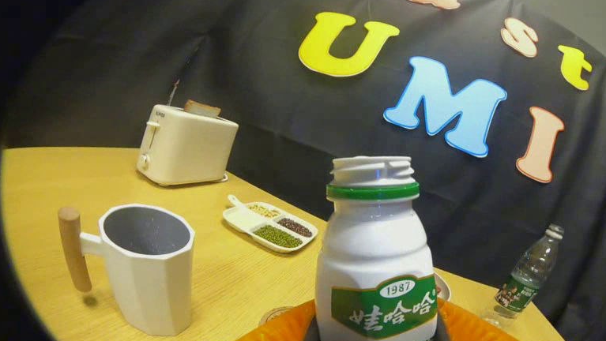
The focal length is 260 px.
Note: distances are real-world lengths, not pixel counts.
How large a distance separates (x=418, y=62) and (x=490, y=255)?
0.687 meters

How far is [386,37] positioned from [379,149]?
409 mm

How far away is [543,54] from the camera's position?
0.497m

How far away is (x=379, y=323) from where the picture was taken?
0.252ft

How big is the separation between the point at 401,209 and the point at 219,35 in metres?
1.070

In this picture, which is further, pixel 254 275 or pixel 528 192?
pixel 528 192

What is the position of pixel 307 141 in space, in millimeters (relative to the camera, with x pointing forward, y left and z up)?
(736, -11, 94)

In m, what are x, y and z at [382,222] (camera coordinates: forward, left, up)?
(0.087, -0.028, -0.021)

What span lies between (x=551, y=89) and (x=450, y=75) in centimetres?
35.6

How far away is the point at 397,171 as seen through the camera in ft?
0.295

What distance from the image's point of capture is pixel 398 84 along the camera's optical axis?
657 millimetres

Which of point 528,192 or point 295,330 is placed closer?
point 295,330

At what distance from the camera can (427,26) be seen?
629 millimetres

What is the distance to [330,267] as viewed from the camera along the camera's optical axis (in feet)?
0.296

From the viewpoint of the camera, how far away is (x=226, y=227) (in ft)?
1.215

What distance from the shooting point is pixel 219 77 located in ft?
2.765
